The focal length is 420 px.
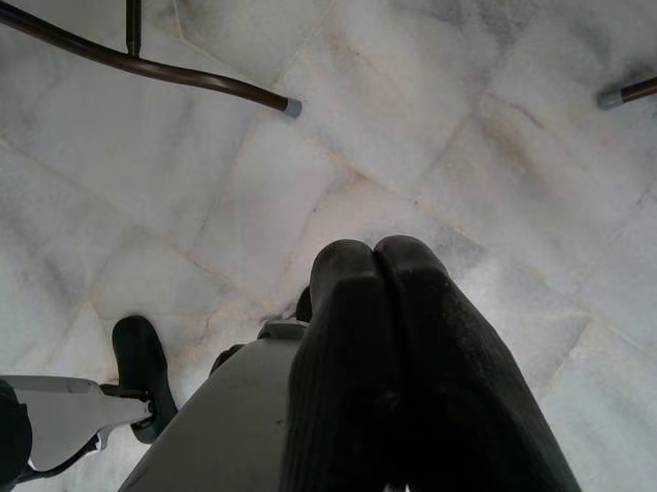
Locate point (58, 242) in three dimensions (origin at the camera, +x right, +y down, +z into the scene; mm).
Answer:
(-433, -6, 673)

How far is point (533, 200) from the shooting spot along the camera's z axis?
2.043 feet

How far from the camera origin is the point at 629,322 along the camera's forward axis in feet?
2.019

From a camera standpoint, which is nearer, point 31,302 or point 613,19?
point 613,19

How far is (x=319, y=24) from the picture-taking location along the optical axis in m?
0.649

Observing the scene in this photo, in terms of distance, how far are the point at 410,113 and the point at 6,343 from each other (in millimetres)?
737

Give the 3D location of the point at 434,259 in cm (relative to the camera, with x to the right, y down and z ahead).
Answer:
(2.1, 0.3, 8.3)

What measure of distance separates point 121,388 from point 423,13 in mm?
703

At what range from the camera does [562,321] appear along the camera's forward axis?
2.035ft

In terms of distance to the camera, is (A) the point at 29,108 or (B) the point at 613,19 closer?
(B) the point at 613,19

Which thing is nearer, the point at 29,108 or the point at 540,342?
the point at 540,342

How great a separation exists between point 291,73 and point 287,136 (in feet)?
0.324

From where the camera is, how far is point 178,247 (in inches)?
25.89

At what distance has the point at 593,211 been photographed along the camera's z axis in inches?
24.36

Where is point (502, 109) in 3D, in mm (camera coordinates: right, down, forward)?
(262, -205, 627)

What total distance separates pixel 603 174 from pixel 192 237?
629 mm

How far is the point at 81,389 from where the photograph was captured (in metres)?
0.446

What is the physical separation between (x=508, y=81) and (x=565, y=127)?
10.9 cm

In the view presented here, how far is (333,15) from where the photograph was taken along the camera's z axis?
25.49 inches

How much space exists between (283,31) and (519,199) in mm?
447

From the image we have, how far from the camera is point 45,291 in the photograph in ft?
2.210
